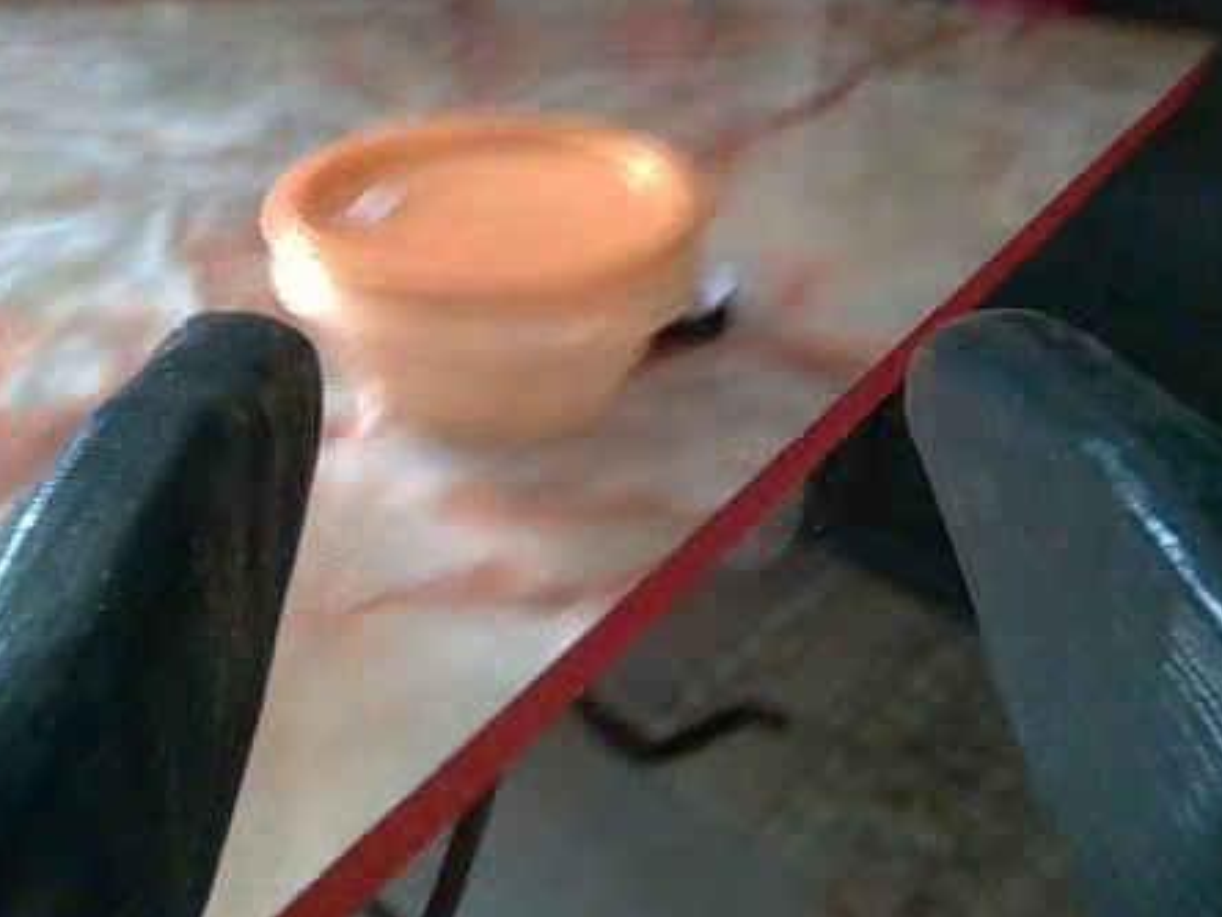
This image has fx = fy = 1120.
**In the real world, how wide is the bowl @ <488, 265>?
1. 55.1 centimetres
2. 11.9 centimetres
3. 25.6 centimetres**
2

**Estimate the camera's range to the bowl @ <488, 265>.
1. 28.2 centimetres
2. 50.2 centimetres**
1

